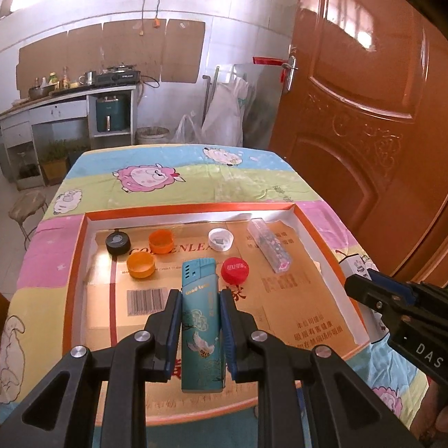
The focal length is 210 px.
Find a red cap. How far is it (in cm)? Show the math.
Position in the image: (235, 270)
Edge pixels: (221, 268), (248, 273)
Apparent size = sqrt((248 - 221)**2 + (273 - 268)**2) = 27 px
Actual size ~ 3.0 cm
Depth = focal length * actual size / apparent size = 210 * 3.0 / 27 = 23.3 cm
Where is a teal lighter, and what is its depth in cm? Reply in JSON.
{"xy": [202, 359], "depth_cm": 9.7}
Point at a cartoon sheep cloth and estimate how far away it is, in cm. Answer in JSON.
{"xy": [145, 177], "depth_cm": 36.7}
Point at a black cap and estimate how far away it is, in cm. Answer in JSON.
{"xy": [118, 243], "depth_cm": 23.0}
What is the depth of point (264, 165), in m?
0.48
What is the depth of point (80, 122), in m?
1.35
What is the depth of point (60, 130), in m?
1.35
